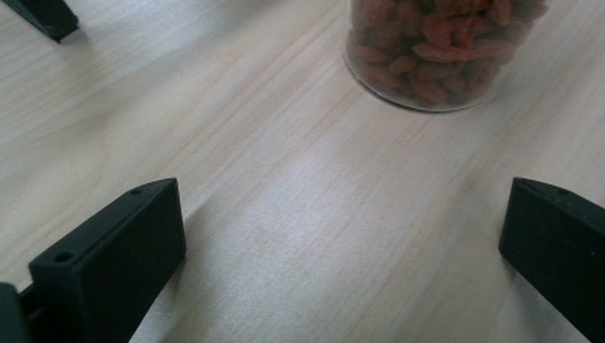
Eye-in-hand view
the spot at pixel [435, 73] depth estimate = 13.3 cm
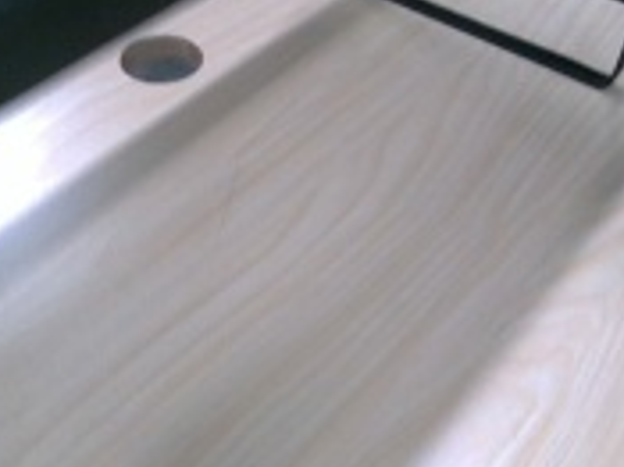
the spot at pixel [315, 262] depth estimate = 34.9 cm
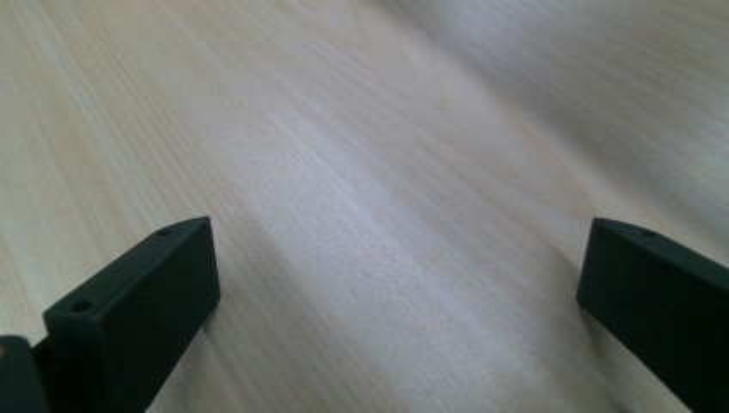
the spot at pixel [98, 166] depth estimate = 14.9 cm
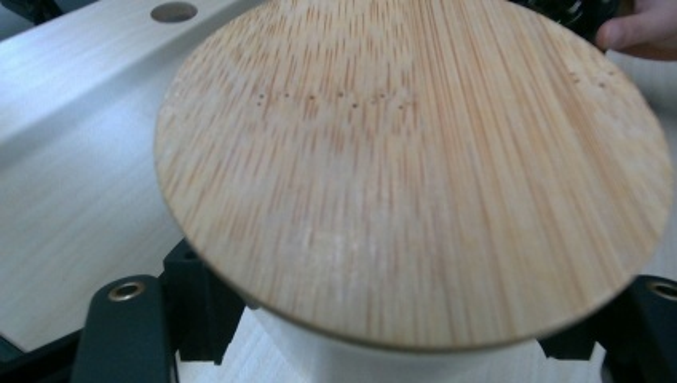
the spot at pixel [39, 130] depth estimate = 26.6 cm
